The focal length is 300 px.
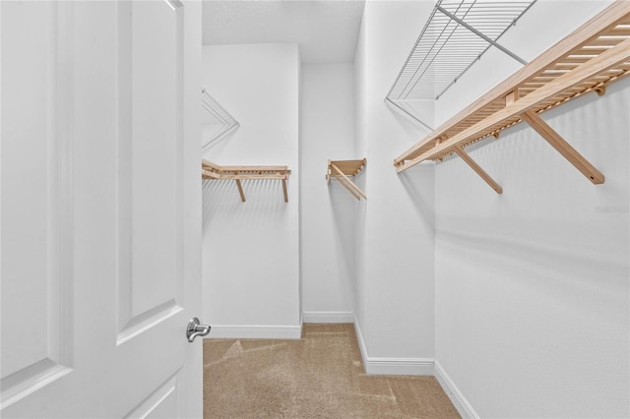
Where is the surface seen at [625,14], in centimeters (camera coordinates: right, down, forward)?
(49, -31, 47)

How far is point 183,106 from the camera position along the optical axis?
812 mm

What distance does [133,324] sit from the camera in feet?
2.08

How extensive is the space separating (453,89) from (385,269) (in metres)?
1.19

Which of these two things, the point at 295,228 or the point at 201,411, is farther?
the point at 295,228

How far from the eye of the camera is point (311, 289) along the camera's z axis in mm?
3092

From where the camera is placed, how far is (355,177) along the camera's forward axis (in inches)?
115

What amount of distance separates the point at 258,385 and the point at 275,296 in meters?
0.85

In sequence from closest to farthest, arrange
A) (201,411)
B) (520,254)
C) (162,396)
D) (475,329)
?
(162,396), (201,411), (520,254), (475,329)

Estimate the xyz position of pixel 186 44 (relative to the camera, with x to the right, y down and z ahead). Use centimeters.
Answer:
(-35, -45, 83)

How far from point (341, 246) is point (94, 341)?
263cm

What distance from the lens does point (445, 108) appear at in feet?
6.20

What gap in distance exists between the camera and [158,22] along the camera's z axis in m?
0.71

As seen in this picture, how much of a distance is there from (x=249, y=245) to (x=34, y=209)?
2.35 meters

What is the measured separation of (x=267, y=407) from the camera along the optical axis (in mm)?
1740

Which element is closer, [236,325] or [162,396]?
[162,396]

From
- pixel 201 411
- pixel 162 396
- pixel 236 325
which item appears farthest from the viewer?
pixel 236 325

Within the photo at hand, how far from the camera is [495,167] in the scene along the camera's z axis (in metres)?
1.32

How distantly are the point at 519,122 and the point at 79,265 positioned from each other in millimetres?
1389

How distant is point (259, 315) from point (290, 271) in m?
0.48

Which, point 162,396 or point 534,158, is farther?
point 534,158

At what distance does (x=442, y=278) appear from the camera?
6.30 ft

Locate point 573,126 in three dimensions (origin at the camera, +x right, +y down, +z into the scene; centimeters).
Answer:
(78, -25, 92)
